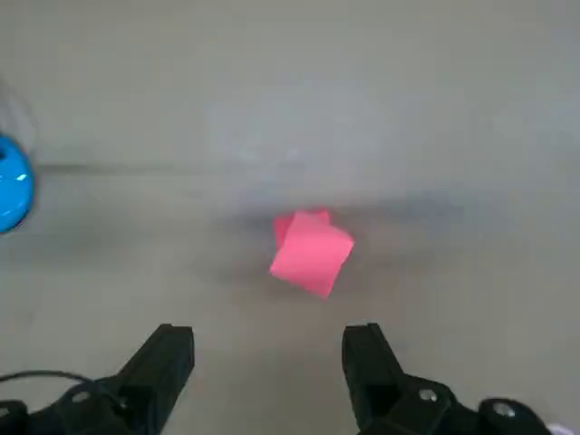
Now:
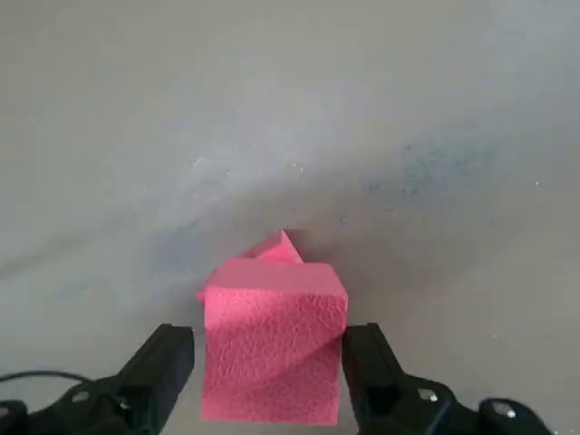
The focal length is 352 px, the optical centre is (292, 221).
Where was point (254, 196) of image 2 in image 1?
[317, 180]
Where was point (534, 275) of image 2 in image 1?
[459, 289]
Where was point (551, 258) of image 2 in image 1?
[472, 283]
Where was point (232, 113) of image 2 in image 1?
[324, 130]
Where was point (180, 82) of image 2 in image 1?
[303, 101]
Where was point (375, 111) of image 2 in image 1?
[404, 159]
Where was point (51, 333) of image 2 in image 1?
[174, 213]
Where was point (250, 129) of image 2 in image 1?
[330, 142]
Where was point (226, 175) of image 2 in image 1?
[307, 162]
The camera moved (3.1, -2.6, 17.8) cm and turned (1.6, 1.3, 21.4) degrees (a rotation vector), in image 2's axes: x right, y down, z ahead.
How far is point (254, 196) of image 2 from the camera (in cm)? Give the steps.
In image 1: (317, 180)
Lens distortion: small
With the camera's turn undone = (317, 180) rotated by (-1.6, -1.3, -21.4) degrees = (294, 185)
Parallax in x = 294 - 254 = 40 px
Pixels from centre = 294 - 292 = 2 px
Depth = (focal length × move right - pixels from centre × move ahead) / parallax = (352 × 3.1 - 2 × 17.8) / 40 = (1091.2 - 35.6) / 40 = 1055.6 / 40 = 26.4 cm
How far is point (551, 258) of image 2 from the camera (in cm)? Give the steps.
In image 1: (472, 283)
Lens distortion: small
With the camera's turn undone = (472, 283) rotated by (-1.6, -1.3, -21.4) degrees = (475, 224)
Parallax in x = 475 - 551 = -76 px
Pixels from centre = 475 - 292 = 183 px
Depth = (focal length × move right - pixels from centre × move ahead) / parallax = (352 × 3.1 - 183 × 17.8) / (-76) = (1091.2 - 3257.4) / (-76) = -2166.2 / (-76) = 28.5 cm
